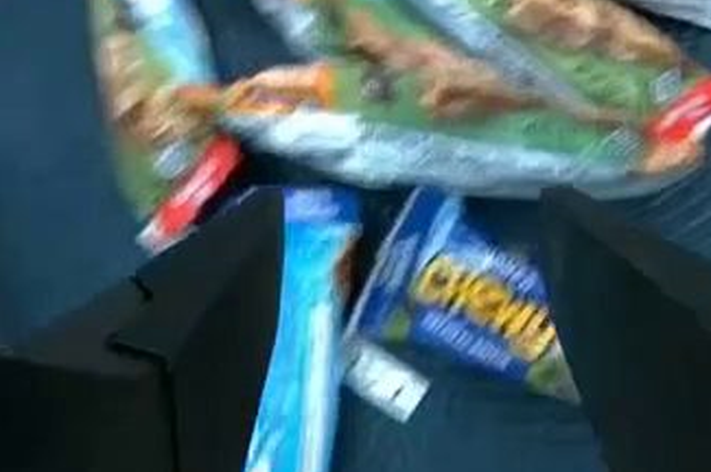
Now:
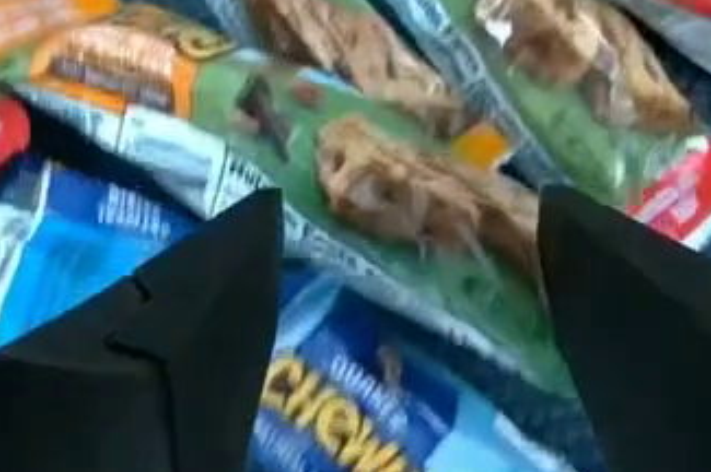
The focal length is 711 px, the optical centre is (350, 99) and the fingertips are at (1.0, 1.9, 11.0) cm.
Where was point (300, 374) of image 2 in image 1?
[449, 269]
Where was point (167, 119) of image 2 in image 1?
[319, 111]
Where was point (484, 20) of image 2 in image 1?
[516, 23]
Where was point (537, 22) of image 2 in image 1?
[549, 14]
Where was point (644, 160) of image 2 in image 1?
[652, 82]
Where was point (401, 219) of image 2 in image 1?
[478, 106]
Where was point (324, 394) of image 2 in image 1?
[470, 278]
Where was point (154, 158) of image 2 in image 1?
[311, 148]
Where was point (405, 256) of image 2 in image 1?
[486, 123]
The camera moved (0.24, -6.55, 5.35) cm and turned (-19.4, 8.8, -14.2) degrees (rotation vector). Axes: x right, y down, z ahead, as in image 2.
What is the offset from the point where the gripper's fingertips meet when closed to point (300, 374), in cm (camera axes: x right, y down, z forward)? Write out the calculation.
Match in image 1: (449, 269)
Lens distortion: small
Without the rotation = (449, 269) rotated by (19.4, -8.8, 14.2) degrees = (324, 32)
Shift in y = 32 - 374 = -342 px
Pixels from centre = 32 - 99 = -67 px
Depth = (focal length · move down - pixels from centre · move ahead) / shift = (711 · (-6.55) - (-67) · 5.35) / (-342) = (-4657.05 - (-358.45)) / (-342) = -4298.6 / (-342) = 12.6 cm
Right of the camera = (x - centre x) · depth / focal length = (300 - 350) · 12.6 / 711 = -0.9 cm
Down from the camera = (y - centre y) · depth / focal length = (374 - 99) · 12.6 / 711 = 4.9 cm
From the fingertips = (right, down, depth) - fingertips = (-0.9, 4.9, 12.6) - (1.0, 1.9, 11.0) = (-1.9, 3.0, 1.6) cm
Would the fingertips close on that exact spot? no
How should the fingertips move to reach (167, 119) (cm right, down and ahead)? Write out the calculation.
Match in image 1: (319, 111)
Lens distortion: small
Without the rotation = (319, 111) rotated by (19.4, -8.8, 14.2) degrees = (233, -161)
Shift in y = -161 - 119 = -280 px
Pixels from centre = -161 - 99 = -260 px
Depth = (focal length · move down - pixels from centre · move ahead) / shift = (711 · (-6.55) - (-260) · 5.35) / (-280) = (-4657.05 - (-1391)) / (-280) = -3266.05 / (-280) = 11.7 cm
Right of the camera = (x - centre x) · depth / focal length = (167 - 350) · 11.7 / 711 = -3.0 cm
Down from the camera = (y - centre y) · depth / focal length = (119 - 99) · 11.7 / 711 = 0.3 cm
From the fingertips = (right, down, depth) - fingertips = (-3.0, 0.3, 11.7) - (1.0, 1.9, 11.0) = (-4.0, -1.6, 0.7) cm
Would the fingertips close on that exact spot? maybe
